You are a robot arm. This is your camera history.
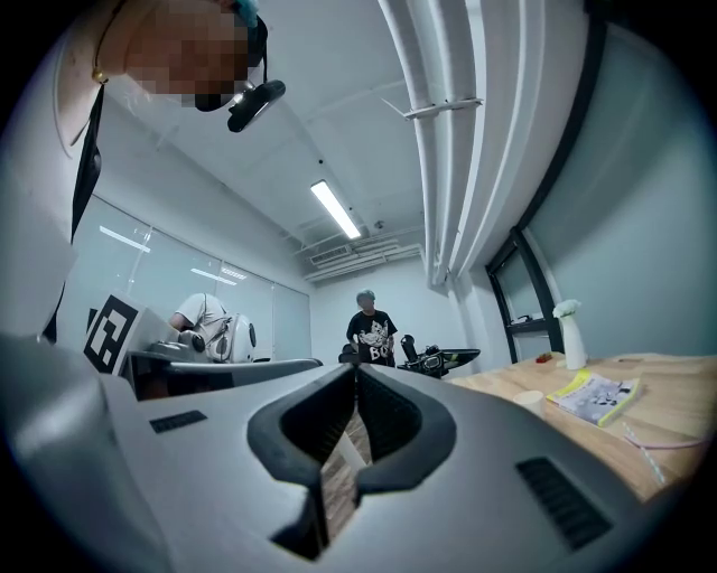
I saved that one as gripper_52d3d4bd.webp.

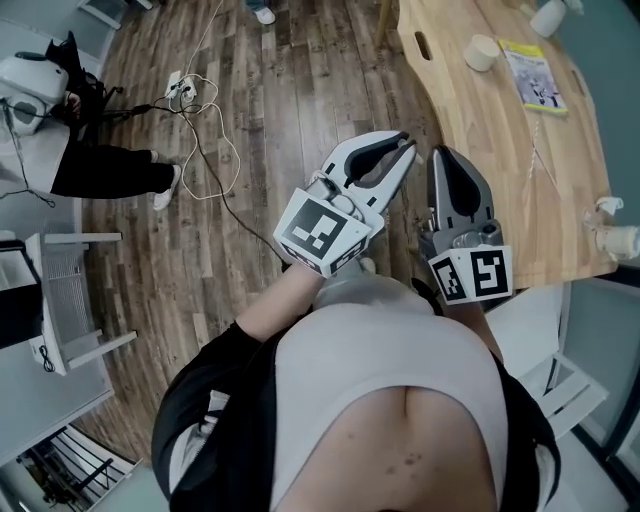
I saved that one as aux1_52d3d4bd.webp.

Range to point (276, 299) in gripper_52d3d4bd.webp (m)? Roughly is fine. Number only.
3.0
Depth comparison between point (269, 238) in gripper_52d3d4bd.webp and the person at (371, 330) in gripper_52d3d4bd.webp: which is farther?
point (269, 238) in gripper_52d3d4bd.webp
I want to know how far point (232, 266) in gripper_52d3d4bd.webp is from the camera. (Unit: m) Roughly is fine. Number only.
2.2
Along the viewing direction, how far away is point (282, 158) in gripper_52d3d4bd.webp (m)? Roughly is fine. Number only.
1.8
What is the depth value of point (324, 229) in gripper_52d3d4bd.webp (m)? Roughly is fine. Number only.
3.3
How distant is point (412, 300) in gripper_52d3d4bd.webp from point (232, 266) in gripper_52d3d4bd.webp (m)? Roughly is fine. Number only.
3.2
